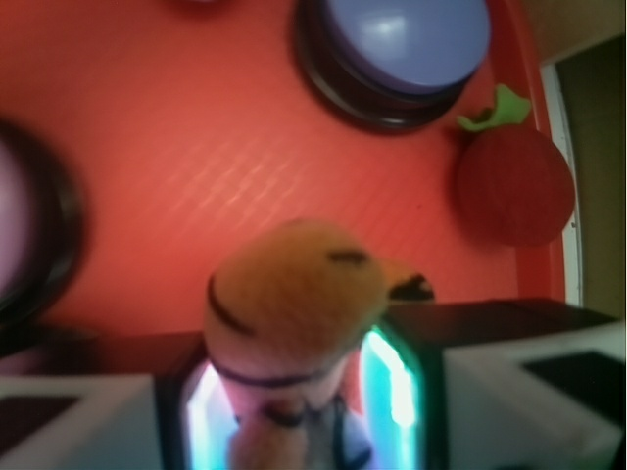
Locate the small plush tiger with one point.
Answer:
(294, 313)

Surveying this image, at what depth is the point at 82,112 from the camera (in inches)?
5.02

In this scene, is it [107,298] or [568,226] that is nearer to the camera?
[107,298]

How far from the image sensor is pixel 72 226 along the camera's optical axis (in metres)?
0.122

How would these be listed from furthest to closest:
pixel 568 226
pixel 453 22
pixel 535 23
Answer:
1. pixel 568 226
2. pixel 535 23
3. pixel 453 22

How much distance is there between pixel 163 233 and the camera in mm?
136

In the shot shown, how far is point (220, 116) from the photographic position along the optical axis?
0.456 feet

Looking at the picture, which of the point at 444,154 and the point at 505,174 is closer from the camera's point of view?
the point at 505,174

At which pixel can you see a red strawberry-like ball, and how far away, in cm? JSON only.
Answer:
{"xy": [513, 183], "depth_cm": 12.4}

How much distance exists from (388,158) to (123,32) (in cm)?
13.0

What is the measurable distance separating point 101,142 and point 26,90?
0.127 ft

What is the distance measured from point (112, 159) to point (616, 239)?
0.872 ft

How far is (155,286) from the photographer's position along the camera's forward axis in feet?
0.444

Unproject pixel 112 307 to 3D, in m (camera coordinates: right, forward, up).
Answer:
(-0.077, 0.132, -0.029)

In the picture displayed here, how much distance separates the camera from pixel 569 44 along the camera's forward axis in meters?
0.132

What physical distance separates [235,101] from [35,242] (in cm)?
9.5

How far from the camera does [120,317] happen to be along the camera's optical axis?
132mm

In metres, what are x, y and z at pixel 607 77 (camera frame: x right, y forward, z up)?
(0.168, 0.152, 0.088)

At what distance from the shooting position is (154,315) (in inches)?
5.33
